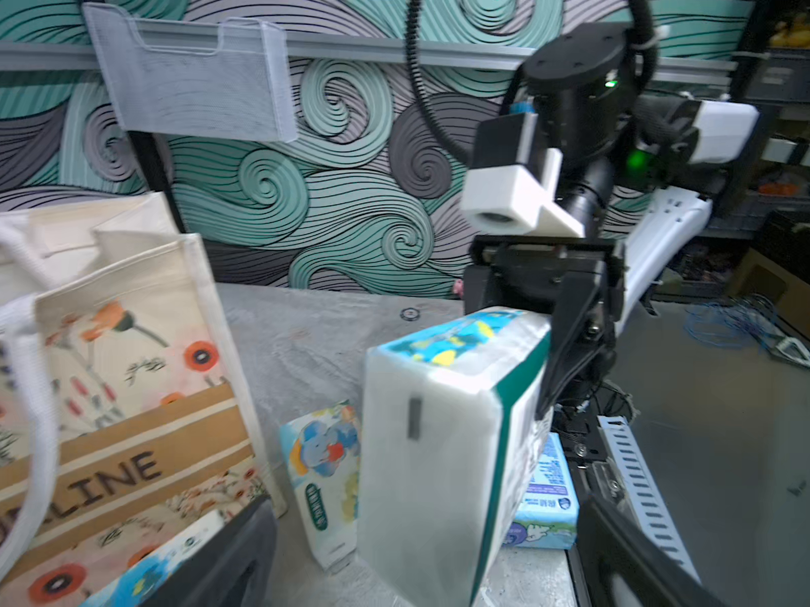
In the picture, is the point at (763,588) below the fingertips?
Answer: yes
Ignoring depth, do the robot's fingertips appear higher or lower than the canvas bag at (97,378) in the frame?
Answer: lower
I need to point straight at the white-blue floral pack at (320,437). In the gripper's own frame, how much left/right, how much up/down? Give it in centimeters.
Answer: 12.0 centimeters to the left, then 20.6 centimeters down
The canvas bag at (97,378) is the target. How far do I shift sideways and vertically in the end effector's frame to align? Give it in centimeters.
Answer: 23.0 centimeters to the left, then 5.9 centimeters down
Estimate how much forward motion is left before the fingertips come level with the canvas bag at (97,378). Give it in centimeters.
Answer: 13.0 centimeters
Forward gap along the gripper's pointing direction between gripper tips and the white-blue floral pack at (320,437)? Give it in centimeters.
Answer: 22.0 centimeters
